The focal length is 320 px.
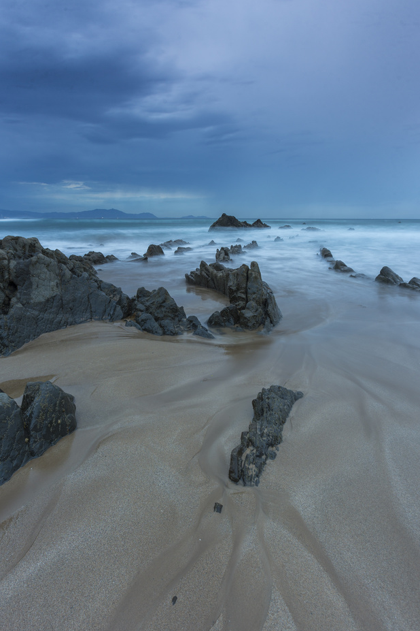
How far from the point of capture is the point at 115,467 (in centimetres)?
231

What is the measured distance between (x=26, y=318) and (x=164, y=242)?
902 inches

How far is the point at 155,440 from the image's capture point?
2.61m

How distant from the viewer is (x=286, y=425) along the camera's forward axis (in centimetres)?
279

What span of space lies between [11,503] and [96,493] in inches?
21.2

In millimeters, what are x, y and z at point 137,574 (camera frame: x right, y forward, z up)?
(-376, 1584, -1342)

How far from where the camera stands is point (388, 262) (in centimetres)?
1541

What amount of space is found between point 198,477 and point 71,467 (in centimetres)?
97

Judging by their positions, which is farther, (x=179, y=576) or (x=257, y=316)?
(x=257, y=316)

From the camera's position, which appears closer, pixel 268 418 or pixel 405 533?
pixel 405 533

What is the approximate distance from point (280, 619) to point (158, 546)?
70 centimetres

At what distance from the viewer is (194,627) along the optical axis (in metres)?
1.37

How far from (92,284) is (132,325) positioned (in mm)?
1240

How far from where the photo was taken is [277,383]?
12.0 feet

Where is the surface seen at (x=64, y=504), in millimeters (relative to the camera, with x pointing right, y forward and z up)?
(-954, 1995, -1231)

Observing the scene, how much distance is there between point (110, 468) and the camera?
230cm

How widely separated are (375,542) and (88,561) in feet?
5.26

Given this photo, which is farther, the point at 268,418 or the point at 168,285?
the point at 168,285

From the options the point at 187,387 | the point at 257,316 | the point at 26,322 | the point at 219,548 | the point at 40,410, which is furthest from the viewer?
the point at 257,316

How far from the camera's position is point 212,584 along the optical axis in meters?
1.54

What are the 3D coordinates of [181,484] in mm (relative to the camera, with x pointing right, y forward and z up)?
(-197, 2162, -1176)

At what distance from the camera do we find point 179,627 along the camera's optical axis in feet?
4.47

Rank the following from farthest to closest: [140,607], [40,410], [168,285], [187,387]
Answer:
[168,285] > [187,387] > [40,410] > [140,607]
